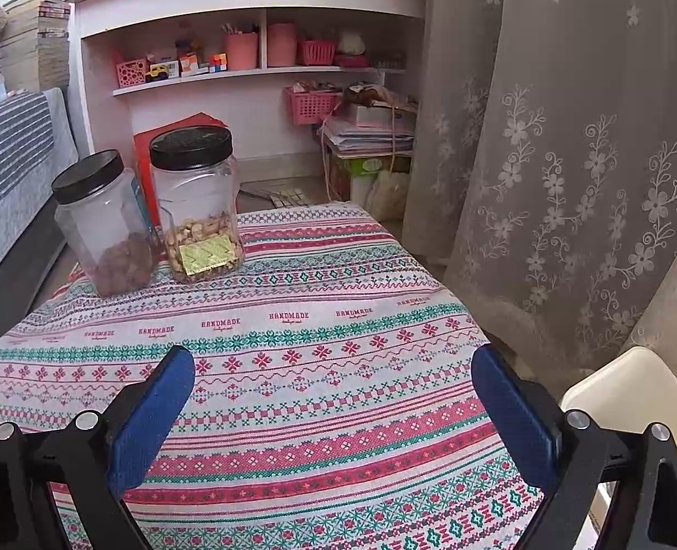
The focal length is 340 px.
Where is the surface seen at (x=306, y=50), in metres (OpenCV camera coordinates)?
(-0.101, -0.701, 0.895)

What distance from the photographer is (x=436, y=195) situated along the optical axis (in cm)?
74.3

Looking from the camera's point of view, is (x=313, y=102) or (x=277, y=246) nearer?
(x=277, y=246)

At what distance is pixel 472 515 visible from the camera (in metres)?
0.193

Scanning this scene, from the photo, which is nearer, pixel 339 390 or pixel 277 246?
pixel 339 390

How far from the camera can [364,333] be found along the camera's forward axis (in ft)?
1.119

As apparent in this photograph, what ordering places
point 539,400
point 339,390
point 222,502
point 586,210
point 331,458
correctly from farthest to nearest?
point 586,210
point 339,390
point 331,458
point 222,502
point 539,400

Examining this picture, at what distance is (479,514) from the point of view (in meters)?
0.193

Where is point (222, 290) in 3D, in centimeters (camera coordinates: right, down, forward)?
(-12.9, 1.8, 36.3)

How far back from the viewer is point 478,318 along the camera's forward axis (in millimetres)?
638

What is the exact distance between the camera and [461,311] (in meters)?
0.372

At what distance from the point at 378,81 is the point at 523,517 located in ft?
4.392

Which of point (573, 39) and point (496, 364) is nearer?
point (496, 364)

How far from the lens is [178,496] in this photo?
197 mm

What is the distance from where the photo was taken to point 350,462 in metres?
0.233

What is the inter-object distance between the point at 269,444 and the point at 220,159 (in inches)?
10.64

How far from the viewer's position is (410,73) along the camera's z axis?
96.3cm

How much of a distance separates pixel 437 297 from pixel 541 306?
11.30 inches

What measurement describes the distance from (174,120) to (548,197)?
115.6 centimetres

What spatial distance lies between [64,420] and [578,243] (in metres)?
0.690

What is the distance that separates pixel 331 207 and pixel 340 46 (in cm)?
70.7

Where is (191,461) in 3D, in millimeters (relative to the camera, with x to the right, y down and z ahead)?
(-115, 149, 223)

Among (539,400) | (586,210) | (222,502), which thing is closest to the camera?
(539,400)
